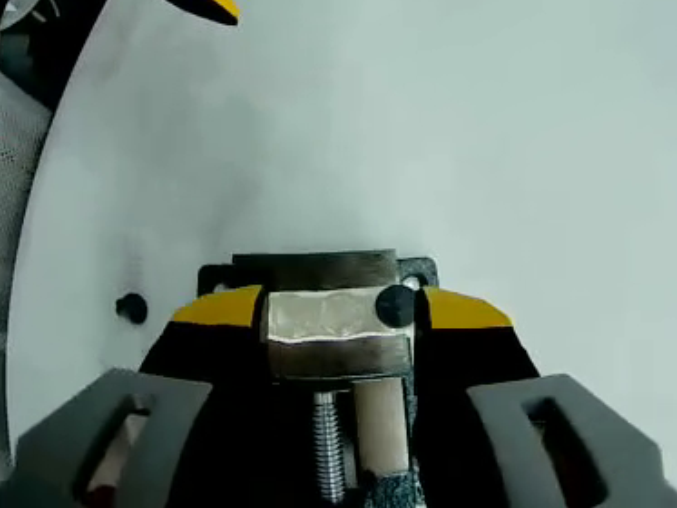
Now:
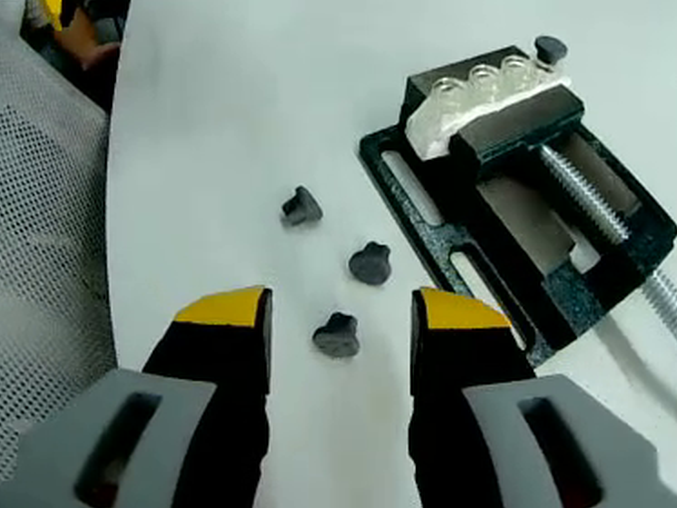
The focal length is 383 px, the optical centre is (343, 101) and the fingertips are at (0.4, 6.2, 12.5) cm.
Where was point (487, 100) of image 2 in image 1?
[303, 325]
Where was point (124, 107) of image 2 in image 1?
[71, 106]
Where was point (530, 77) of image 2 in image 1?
[365, 320]
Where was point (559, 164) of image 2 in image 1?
[326, 418]
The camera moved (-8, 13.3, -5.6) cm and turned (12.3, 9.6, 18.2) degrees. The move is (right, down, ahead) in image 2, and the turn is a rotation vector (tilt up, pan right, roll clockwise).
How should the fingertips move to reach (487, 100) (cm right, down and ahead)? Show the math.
Match in image 1: (303, 325)
Lens distortion: too large to triangulate
Depth ≈ 17.0 cm
Right of the camera ≈ 6.7 cm
Down from the camera ≈ 0.0 cm
From the fingertips = (right, down, depth) − fingertips = (6.7, 0.0, 17.0) − (0.4, 6.2, 12.5) = (6.3, -6.2, 4.5) cm
Is that point where the fingertips would close? no
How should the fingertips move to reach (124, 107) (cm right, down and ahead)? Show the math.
Match in image 1: (71, 106)
Lens distortion: too large to triangulate
Depth ≈ 25.5 cm
Right of the camera ≈ -16.4 cm
Down from the camera ≈ 0.5 cm
From the fingertips = (right, down, depth) − fingertips = (-16.4, 0.5, 25.5) − (0.4, 6.2, 12.5) = (-16.8, -5.7, 13.0) cm
Is that point where the fingertips would close? no
